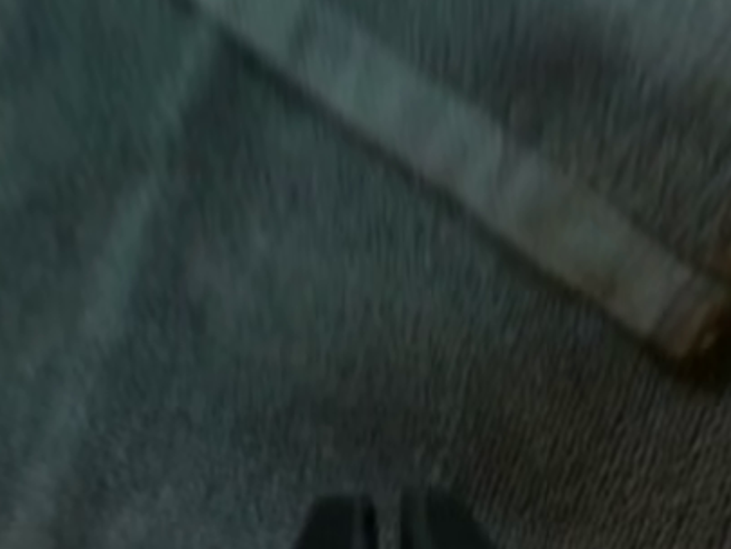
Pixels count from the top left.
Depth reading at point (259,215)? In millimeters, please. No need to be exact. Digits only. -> 234
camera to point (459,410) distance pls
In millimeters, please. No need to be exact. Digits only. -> 225
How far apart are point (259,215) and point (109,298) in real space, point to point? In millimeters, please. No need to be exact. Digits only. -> 39
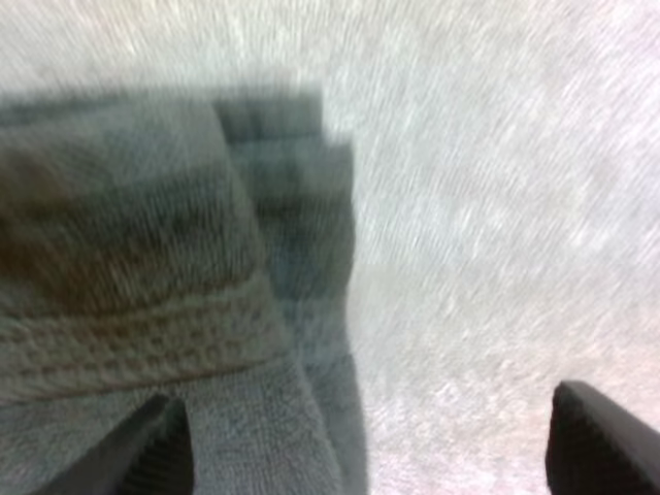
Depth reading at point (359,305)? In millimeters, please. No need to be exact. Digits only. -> 233
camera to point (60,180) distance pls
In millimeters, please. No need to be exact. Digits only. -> 151
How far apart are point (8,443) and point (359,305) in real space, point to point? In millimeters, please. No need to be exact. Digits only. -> 119
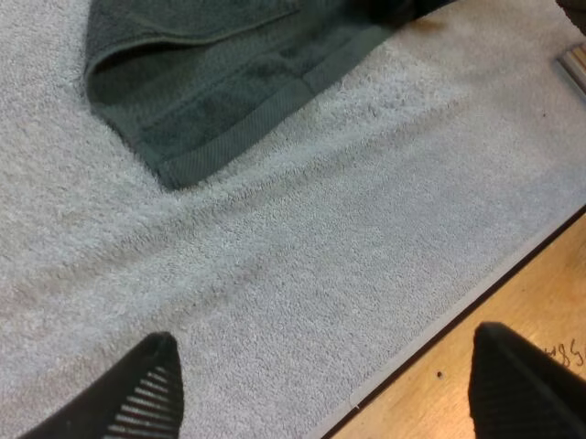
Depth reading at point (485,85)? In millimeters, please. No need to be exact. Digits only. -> 499
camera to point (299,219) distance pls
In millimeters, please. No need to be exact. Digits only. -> 366
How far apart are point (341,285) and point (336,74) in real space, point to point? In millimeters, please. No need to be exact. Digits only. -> 173
